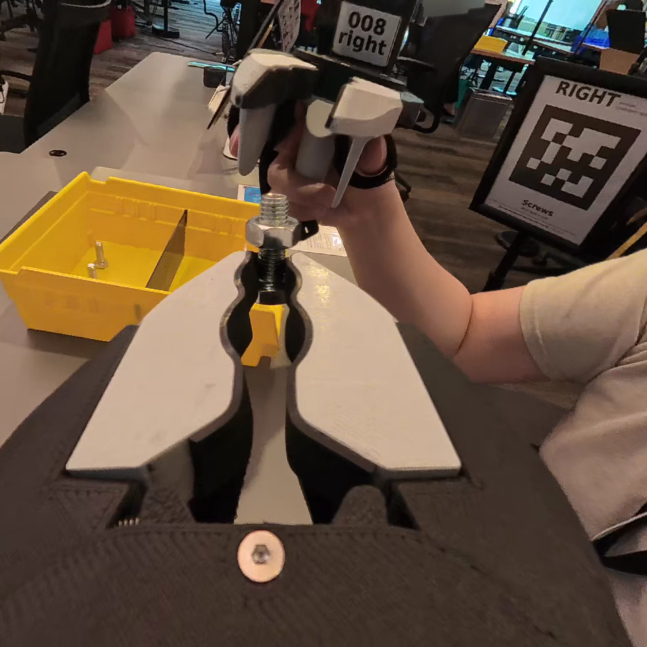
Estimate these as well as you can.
The distance from the camera to the yellow bin at (59, 301) is 36.4 cm.
The distance from the camera to the spot at pixel (2, 404) is 34.5 cm.
The distance from the camera to the spot at pixel (39, 128) is 91.7 cm.
The distance from the camera to the spot at pixel (509, 174) is 83.8 cm.
The distance from the camera to the marker sign at (575, 155) is 75.4 cm.
The distance from the camera to the spot at pixel (471, 85) is 449.4 cm.
